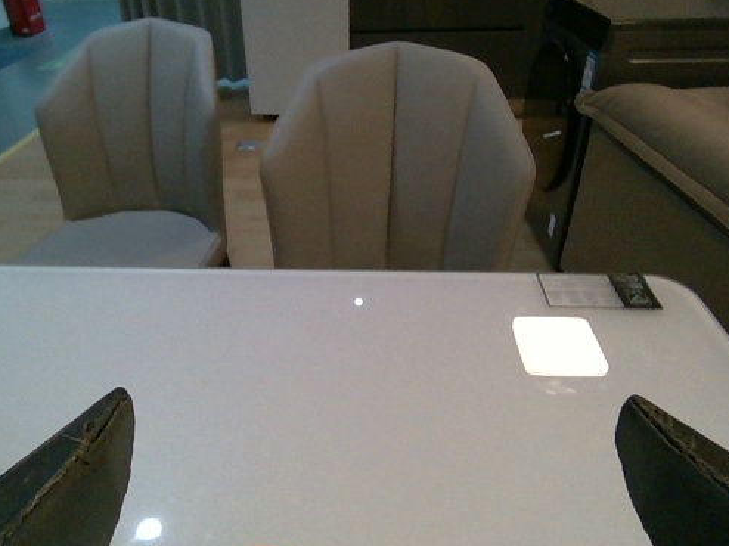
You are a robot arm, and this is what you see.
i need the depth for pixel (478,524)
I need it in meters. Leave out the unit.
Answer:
0.482
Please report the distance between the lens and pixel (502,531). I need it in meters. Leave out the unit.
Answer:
0.476
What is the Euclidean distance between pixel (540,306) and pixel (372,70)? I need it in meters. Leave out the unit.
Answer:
0.516
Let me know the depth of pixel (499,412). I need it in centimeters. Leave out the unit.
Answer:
59.3
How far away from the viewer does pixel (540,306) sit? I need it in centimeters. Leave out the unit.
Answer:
75.1
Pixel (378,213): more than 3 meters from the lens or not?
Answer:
no
